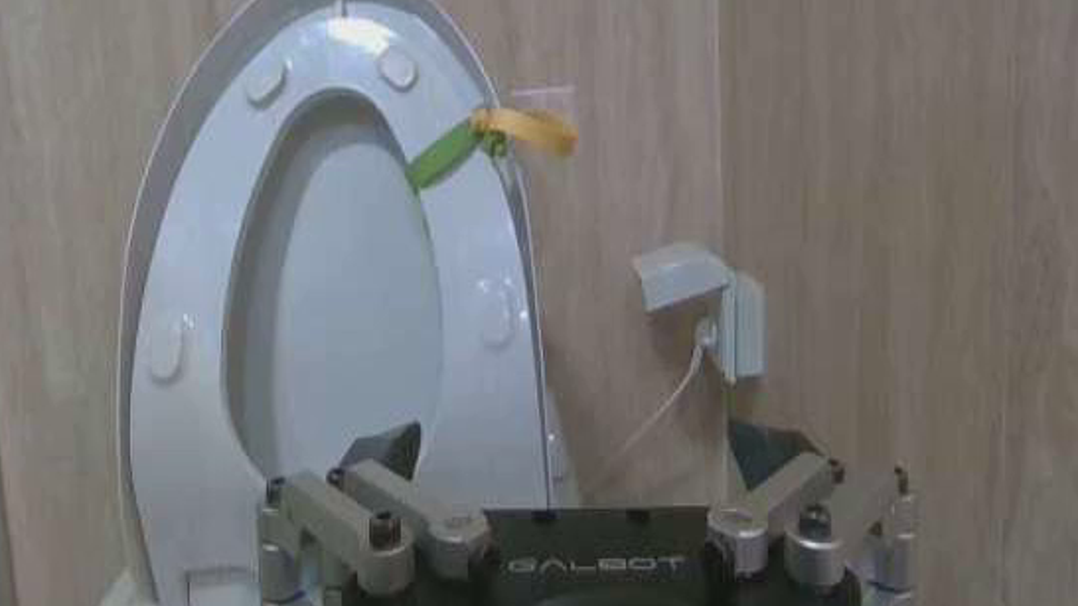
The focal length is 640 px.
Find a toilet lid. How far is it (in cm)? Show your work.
Pixel: (316, 304)
Edge pixels: (122, 303), (531, 266)
Span in the image = sqrt((531 - 122)**2 + (303 - 266)**2) = 411 px
True span ~ 36.7 cm
Distance = focal length * true span / span in the image = 640 * 36.7 / 411 = 57.1 cm
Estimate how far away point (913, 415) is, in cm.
51.7
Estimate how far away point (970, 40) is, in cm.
43.5
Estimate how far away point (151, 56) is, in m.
0.865
